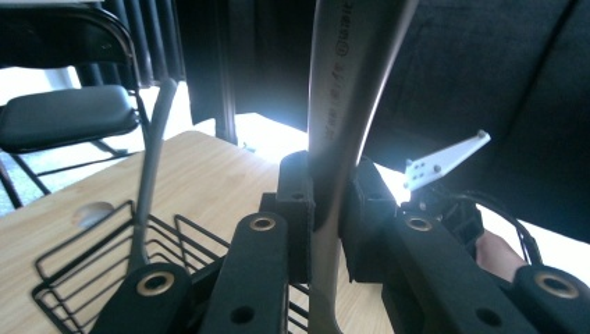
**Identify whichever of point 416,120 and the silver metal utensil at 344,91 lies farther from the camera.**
The more distant is point 416,120.

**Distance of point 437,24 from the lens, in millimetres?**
Close to 955 millimetres.

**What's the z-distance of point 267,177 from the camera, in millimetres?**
488 millimetres, roughly.

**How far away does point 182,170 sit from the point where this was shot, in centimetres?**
The camera is 48.9 centimetres from point 182,170.

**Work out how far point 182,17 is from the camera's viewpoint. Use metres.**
Approximately 1.234 metres.

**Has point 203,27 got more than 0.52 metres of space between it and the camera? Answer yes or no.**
Yes.

